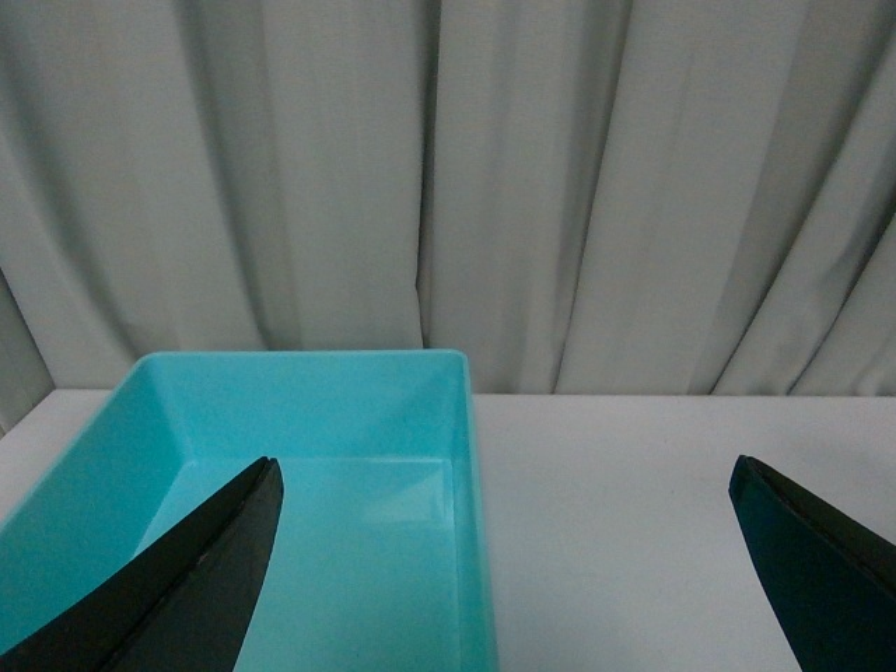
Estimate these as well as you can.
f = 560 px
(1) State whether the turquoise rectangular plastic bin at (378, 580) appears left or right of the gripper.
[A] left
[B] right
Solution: [A] left
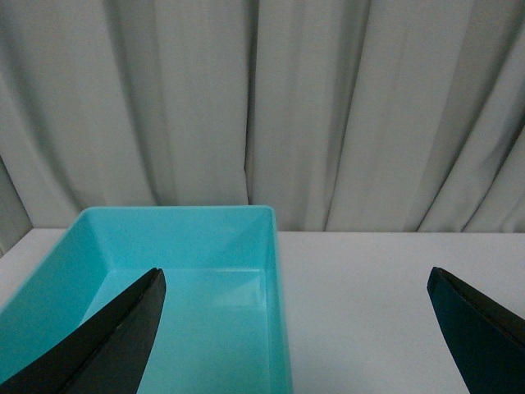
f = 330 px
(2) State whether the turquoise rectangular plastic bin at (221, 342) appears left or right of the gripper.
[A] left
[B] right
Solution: [A] left
